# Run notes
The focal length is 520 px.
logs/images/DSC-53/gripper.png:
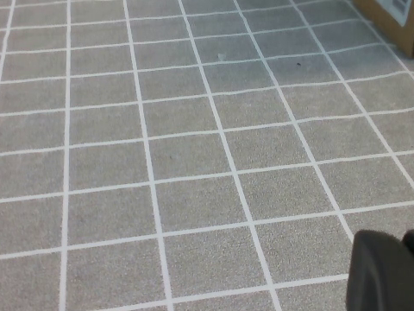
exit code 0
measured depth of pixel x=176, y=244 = 270 mm.
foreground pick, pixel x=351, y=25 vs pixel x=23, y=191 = Pixel x=23, y=191.
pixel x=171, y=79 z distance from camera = 380 mm.
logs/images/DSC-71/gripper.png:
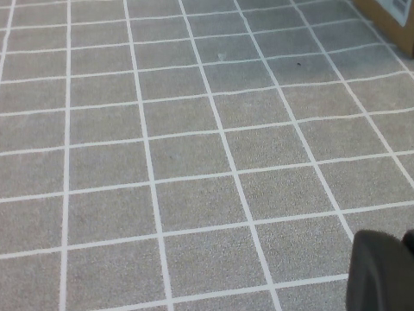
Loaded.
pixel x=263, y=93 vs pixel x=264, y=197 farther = Pixel x=263, y=93.
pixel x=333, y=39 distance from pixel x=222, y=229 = 216 mm.
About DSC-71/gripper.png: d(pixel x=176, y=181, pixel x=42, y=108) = 117 mm.
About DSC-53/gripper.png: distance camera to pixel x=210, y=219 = 284 mm.
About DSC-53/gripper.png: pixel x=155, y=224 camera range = 280 mm.
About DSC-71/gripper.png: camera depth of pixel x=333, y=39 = 422 mm.
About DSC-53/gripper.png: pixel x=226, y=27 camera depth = 437 mm.
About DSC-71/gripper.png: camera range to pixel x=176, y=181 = 304 mm.
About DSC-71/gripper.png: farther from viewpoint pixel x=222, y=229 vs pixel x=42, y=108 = Pixel x=42, y=108.
